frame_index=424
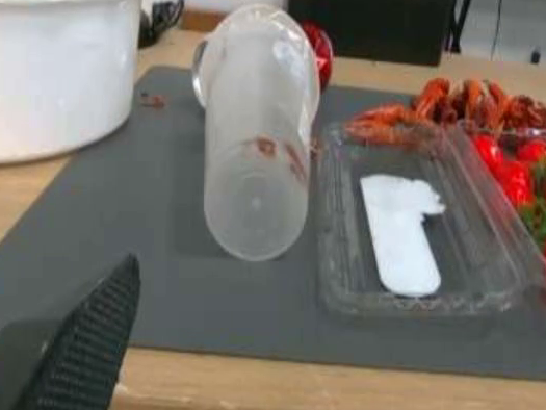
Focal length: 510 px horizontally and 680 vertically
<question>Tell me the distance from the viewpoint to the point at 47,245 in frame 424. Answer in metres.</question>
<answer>It's roughly 0.295 meters from the lens.</answer>
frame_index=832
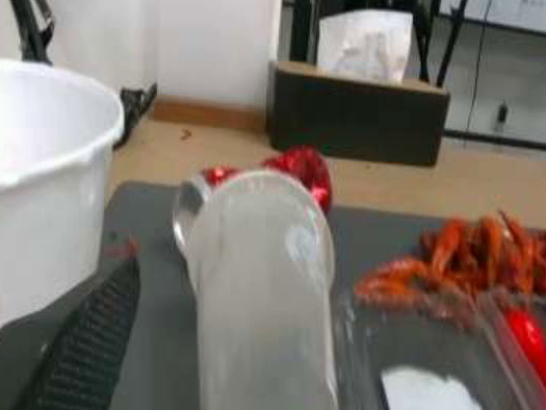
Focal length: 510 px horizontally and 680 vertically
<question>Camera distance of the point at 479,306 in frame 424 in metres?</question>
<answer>It's roughly 0.244 meters from the lens.</answer>
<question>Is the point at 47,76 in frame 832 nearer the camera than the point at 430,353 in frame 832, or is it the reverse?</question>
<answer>The point at 430,353 in frame 832, it seems.</answer>
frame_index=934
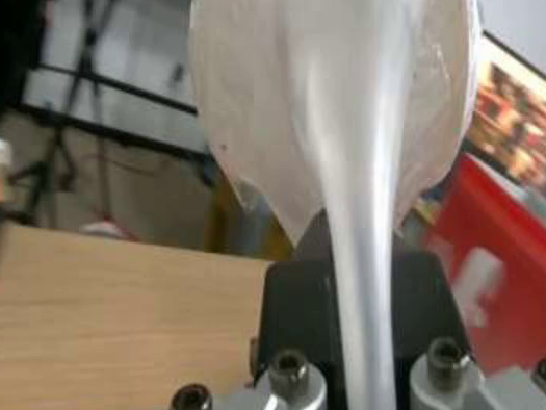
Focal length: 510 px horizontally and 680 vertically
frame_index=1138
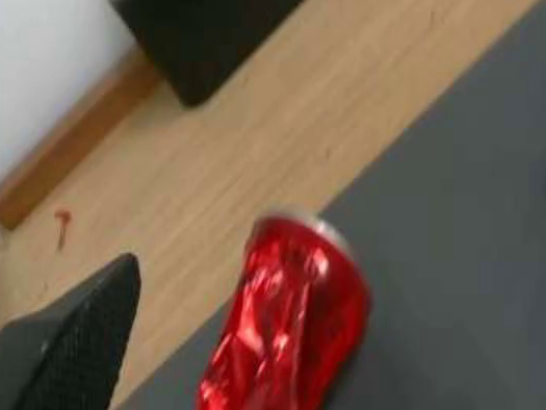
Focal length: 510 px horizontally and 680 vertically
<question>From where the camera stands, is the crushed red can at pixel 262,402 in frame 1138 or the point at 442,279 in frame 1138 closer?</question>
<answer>That's the crushed red can at pixel 262,402 in frame 1138.</answer>
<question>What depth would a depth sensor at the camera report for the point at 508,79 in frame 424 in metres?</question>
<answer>The camera is 0.711 meters from the point at 508,79 in frame 424.</answer>
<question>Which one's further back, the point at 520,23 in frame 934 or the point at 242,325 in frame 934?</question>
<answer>The point at 520,23 in frame 934 is further away.</answer>
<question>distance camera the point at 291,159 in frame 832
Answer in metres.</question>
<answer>0.442 meters.</answer>
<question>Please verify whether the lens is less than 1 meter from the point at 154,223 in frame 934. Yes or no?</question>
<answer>No</answer>
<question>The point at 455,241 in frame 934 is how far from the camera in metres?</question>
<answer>I'd say 0.460 meters.</answer>
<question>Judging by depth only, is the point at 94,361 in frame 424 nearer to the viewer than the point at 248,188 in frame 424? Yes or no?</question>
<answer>Yes</answer>
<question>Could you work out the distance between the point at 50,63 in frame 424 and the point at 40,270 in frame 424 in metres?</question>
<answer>Roughly 0.124 meters in a straight line.</answer>
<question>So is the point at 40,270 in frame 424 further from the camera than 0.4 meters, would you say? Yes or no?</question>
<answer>No</answer>
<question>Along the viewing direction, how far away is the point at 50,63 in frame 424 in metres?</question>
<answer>0.349 meters or so.</answer>
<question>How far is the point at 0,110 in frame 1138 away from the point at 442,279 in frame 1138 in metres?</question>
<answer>roughly 0.339 meters</answer>
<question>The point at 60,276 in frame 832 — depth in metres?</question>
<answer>0.311 meters.</answer>
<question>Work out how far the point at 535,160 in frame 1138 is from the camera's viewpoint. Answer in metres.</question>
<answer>It's about 0.211 meters away.</answer>
